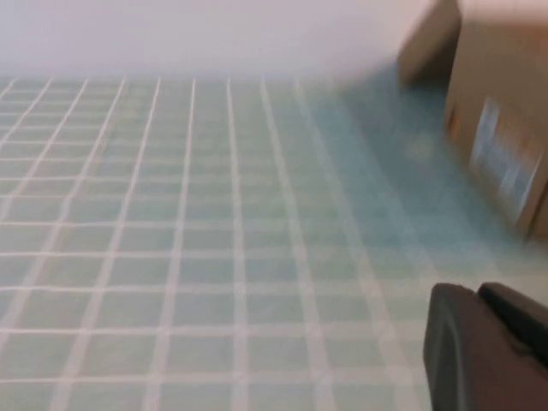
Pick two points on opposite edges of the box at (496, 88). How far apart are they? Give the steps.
Physical size ≈ 17.1 cm
Edges: (496, 22), (496, 204)
Size in pixels = 204 - 22 = 182 px
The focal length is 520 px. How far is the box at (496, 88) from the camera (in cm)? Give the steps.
Depth = focal length * physical size / size in pixels = 520 * 17.1 / 182 = 48.9 cm
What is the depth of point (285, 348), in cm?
31.2
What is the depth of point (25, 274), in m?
0.354
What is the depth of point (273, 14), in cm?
66.3
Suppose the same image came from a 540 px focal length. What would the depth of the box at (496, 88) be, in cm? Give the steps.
Depth = focal length * physical size / size in pixels = 540 * 17.1 / 182 = 50.7 cm
